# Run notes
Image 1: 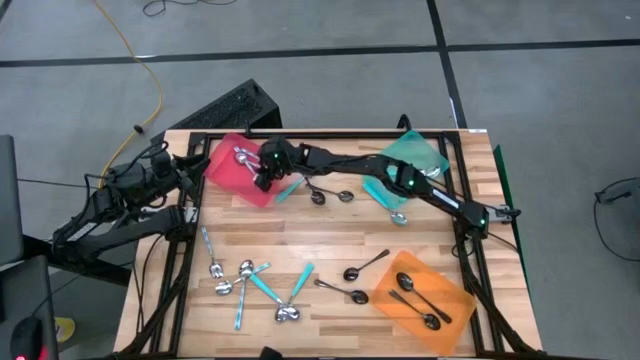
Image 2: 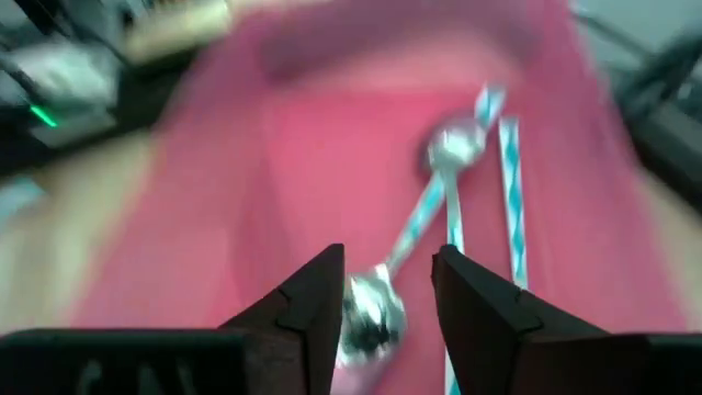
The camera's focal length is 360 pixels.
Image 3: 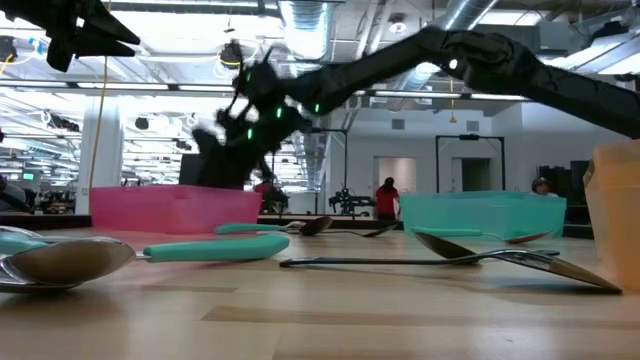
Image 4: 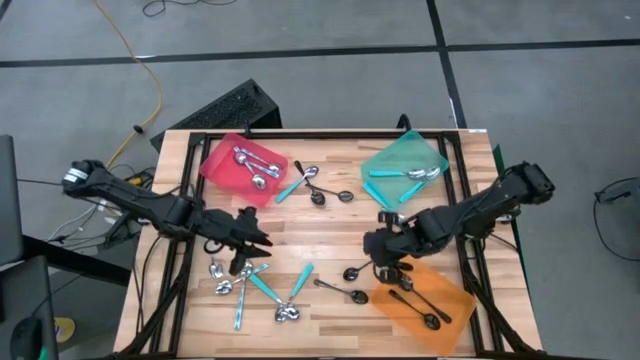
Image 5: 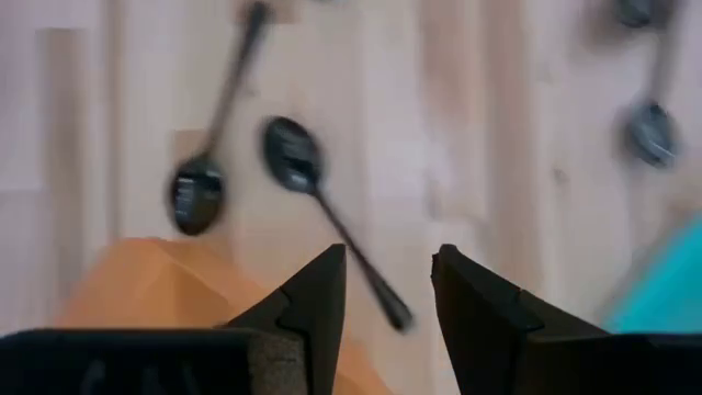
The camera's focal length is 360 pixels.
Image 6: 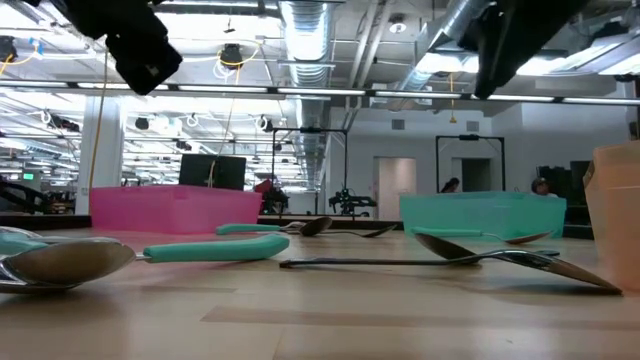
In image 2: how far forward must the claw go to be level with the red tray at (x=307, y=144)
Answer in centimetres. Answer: 13.8 cm
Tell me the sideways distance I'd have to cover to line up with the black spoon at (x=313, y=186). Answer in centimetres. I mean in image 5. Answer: left: 4.0 cm
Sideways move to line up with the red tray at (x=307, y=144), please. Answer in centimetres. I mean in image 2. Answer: left: 4.2 cm
